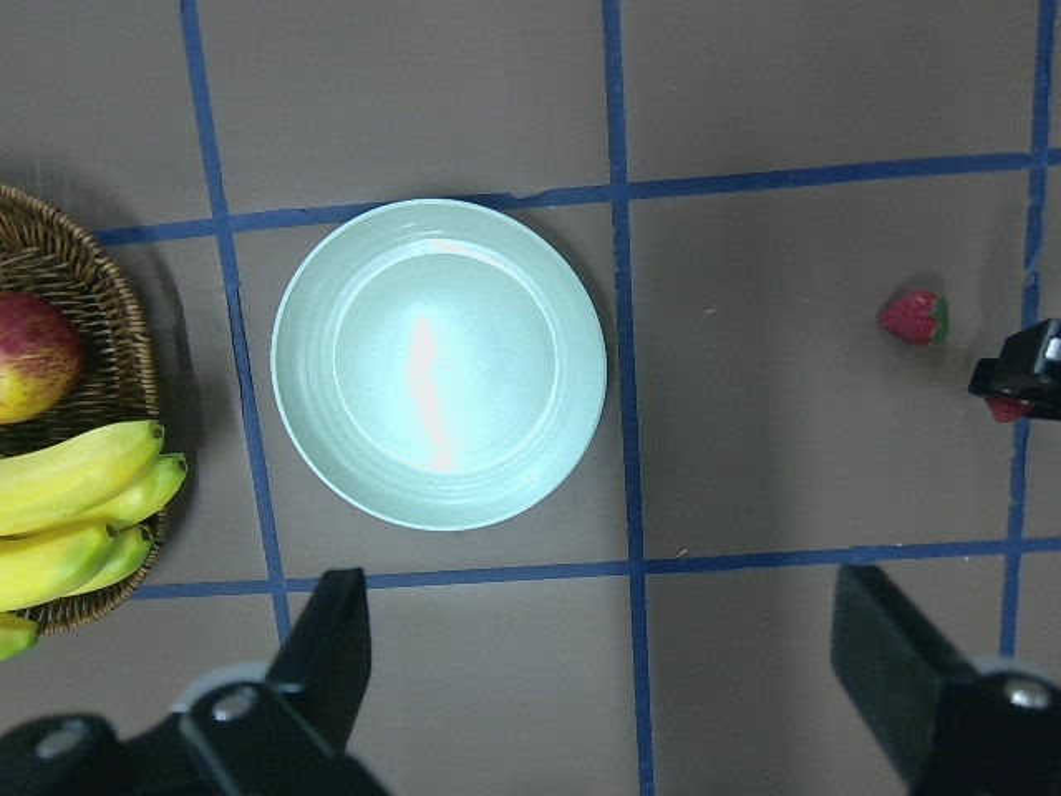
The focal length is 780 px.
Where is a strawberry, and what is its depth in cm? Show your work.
Pixel: (915, 315)
Endpoints: (892, 303), (945, 330)
Size in the image = √((945 - 892)² + (330 - 303)²) = 59 px
True size ≈ 3.4 cm
Distance from the camera = focal length · true size / size in the image = 780 · 3.4 / 59 = 44.9 cm
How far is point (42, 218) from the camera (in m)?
0.444
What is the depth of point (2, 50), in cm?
44.8
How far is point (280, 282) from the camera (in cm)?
47.1
